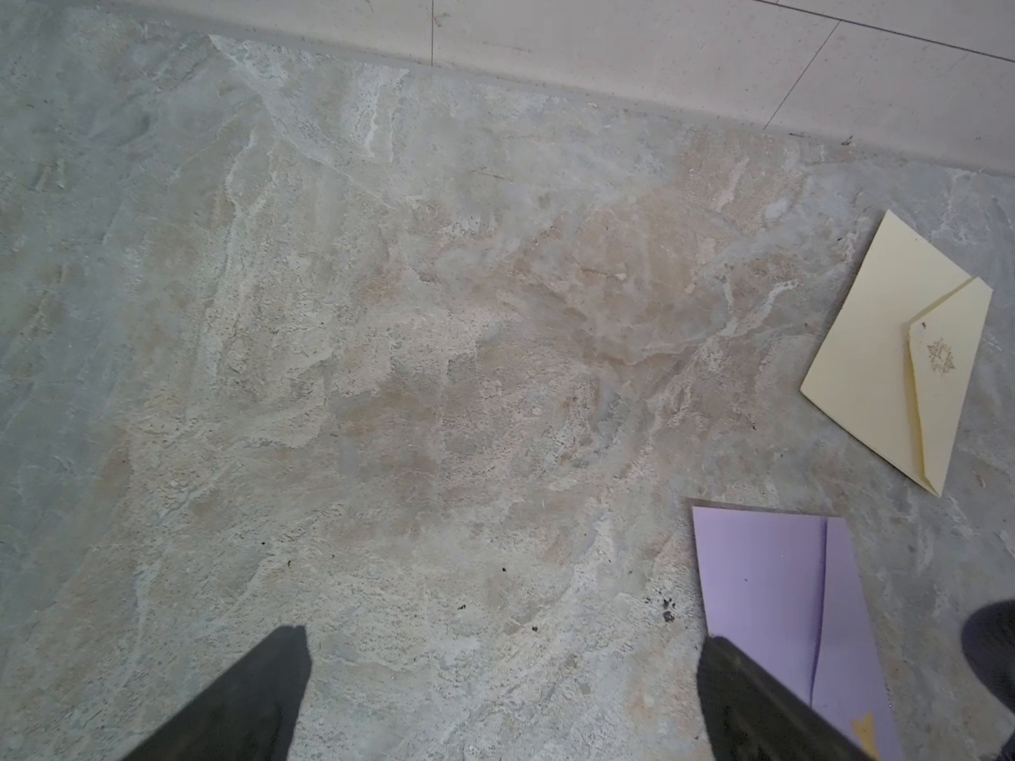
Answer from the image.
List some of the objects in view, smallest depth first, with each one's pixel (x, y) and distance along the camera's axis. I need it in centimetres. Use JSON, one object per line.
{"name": "purple envelope", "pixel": [786, 590], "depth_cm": 25.1}
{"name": "cream envelope", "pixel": [893, 368], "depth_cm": 32.3}

